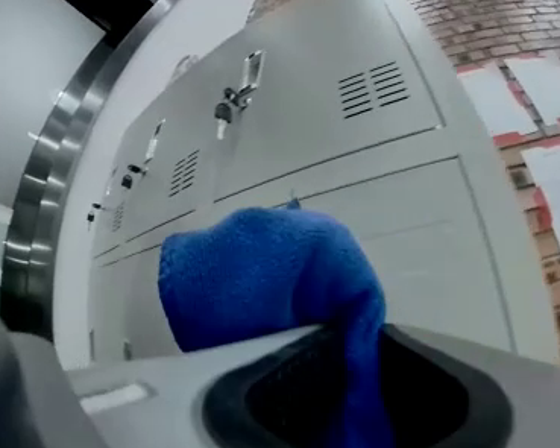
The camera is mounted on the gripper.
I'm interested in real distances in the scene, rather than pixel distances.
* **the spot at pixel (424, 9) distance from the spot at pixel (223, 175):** 1192 millimetres.
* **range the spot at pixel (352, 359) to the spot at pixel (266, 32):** 518 millimetres.
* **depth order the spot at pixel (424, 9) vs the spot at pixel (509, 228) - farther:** The spot at pixel (424, 9).
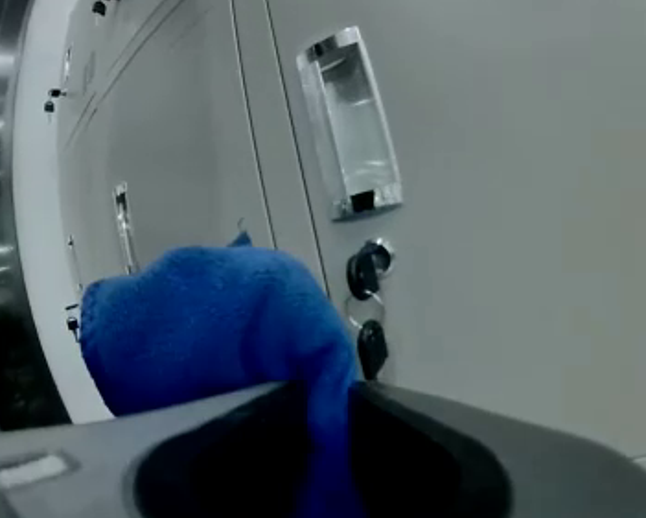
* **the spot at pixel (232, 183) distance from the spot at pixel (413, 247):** 133 millimetres.
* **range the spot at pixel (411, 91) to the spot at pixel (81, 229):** 549 millimetres.
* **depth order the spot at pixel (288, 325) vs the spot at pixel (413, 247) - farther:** The spot at pixel (413, 247).
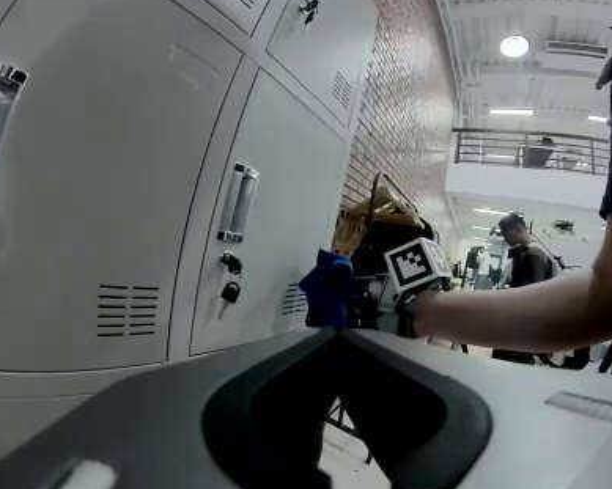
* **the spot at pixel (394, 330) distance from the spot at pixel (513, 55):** 5377 millimetres.
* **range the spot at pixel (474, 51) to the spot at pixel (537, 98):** 1609 millimetres.
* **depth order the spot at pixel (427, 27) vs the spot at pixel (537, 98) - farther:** The spot at pixel (537, 98).
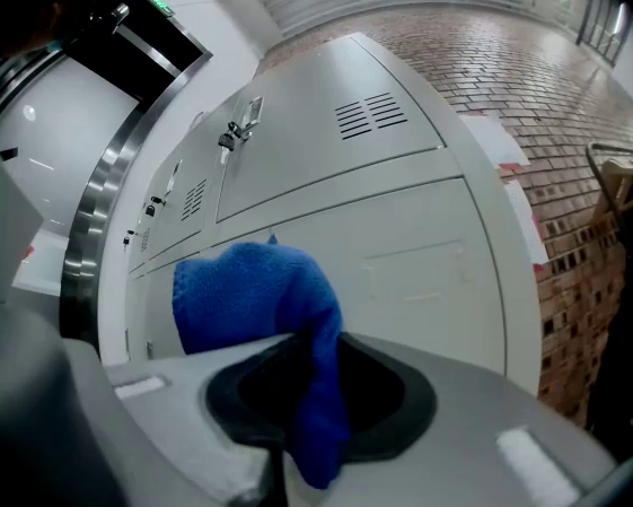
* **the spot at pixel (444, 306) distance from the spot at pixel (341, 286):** 70 millimetres.
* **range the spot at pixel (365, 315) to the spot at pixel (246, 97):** 484 millimetres.
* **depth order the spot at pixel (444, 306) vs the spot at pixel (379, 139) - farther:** The spot at pixel (379, 139).
